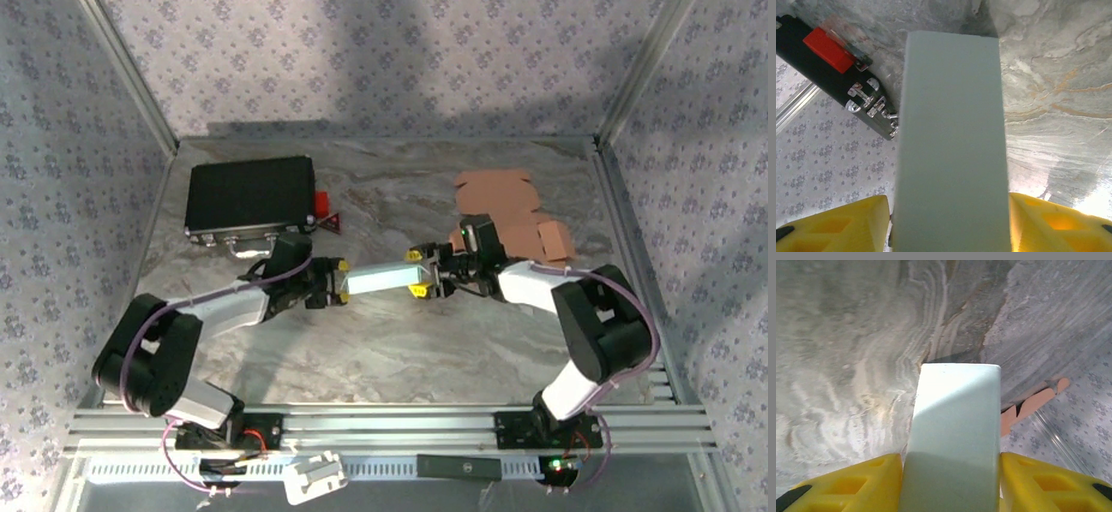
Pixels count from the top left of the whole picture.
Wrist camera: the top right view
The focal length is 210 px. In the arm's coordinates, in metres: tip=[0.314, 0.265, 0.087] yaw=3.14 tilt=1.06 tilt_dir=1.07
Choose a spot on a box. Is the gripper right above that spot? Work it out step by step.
Box: pixel (951, 131)
Spot straight below the gripper: (1032, 91)
Gap right in the image ≈ -0.016 m
Gap up in the image ≈ 0.027 m (as if seen from straight overhead; perspective puts the point's pixel below the landing spot)
Image right, in the arm's axes = (cos(yaw), sin(yaw)) = (cos(3.14), sin(3.14)) = (-1.000, 0.002)
Image up, in the arm's axes = (-sin(yaw), cos(yaw)) = (-0.002, -1.000)
Move = gap right · image right + gap up · image up = -0.016 · (-1.000, 0.002) + 0.027 · (-0.002, -1.000) = (0.016, -0.027) m
Target = tip + move = (0.314, 0.265) + (0.016, -0.027) = (0.330, 0.238) m
Distance to move = √(0.016² + (-0.027)²) = 0.031 m
Lined up (within 0.02 m)? 0.031 ≥ 0.02, so no
